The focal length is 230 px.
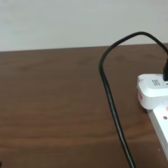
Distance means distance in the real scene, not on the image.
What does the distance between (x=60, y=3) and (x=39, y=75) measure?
18.4 centimetres

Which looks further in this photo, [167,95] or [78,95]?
[78,95]

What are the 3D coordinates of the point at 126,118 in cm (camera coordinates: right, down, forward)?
(6.8, 5.5, 36.3)

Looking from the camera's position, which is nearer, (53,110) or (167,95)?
(167,95)

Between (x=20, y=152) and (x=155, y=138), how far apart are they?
191mm

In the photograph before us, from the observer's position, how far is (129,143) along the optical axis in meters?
0.317

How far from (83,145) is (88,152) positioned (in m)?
0.014

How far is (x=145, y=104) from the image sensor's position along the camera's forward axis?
1.131 ft

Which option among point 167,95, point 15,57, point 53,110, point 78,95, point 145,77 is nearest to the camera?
point 167,95

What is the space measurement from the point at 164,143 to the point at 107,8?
14.65 inches

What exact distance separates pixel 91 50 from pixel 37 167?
0.366 meters

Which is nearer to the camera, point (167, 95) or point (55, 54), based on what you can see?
point (167, 95)

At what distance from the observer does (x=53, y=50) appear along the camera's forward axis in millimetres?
603

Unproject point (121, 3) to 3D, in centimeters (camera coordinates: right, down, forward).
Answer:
(9.2, -19.5, 54.8)

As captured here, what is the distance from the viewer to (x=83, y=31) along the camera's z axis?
1.916 ft

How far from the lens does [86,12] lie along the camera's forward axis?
21.93 inches

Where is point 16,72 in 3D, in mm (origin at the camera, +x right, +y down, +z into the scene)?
(-149, -25, 520)

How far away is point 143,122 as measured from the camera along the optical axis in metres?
0.351

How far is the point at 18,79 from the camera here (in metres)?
0.495

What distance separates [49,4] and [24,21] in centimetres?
7.6

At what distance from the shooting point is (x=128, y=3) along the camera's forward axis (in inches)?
21.54

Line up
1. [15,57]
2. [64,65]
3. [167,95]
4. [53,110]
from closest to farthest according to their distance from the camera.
[167,95], [53,110], [64,65], [15,57]

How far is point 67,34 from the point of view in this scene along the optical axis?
0.585m
